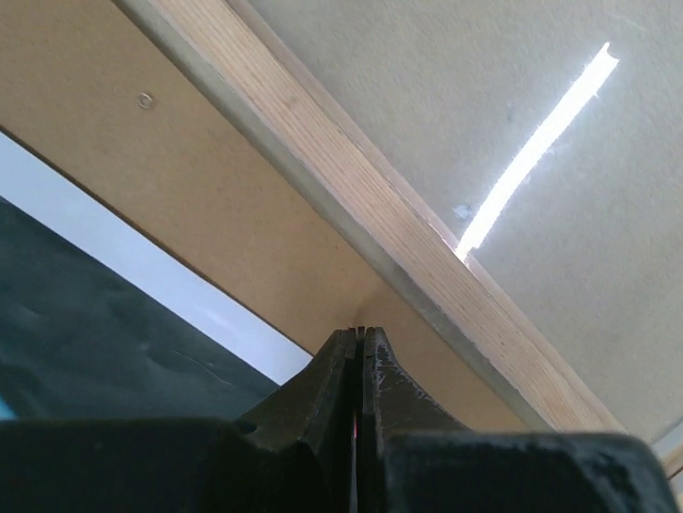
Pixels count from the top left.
> Estimate the distance between the camera and the surface at (x=370, y=44). In cm, please. Answer in a sentence.
That's 14.3cm.
> Could you check which is nearer to the camera, the surface at (x=232, y=399) or the surface at (x=344, y=52)? Tell me briefly.
Should be the surface at (x=344, y=52).
> i need the depth for the surface at (x=562, y=127)
In cm, please. Answer in a sentence.
That's 15.0cm.
> How distant is the surface at (x=95, y=228) from the surface at (x=370, y=44) in cm? Tell me briefly.
Roughly 10.4cm in a straight line.
> For this image, determine the depth of the surface at (x=63, y=112). In cm, please. Tell me briefly.
Close to 14.4cm.
> Give an estimate of the distance between the surface at (x=68, y=250) and the surface at (x=562, y=127). In cm, please. Tell me briefly.
Just about 16.8cm.
> Find the real distance, not the image one, between the surface at (x=344, y=52) and the surface at (x=63, y=112). In cm, please. Tell me briefly.
8.6cm or so.
